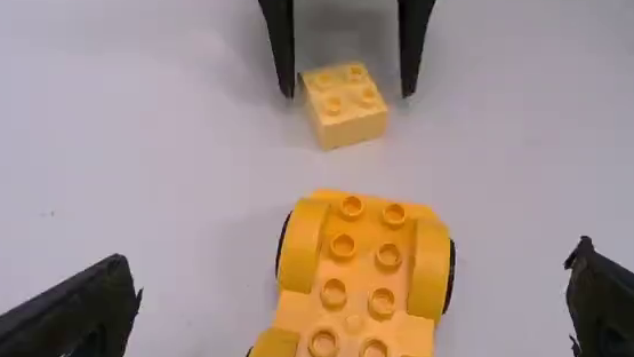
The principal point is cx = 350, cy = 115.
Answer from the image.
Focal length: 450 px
Estimate the offset from the camera to the yellow car in centimeters, expressed along x right, y down, z forward.
(0.5, 5.2, 15.2)
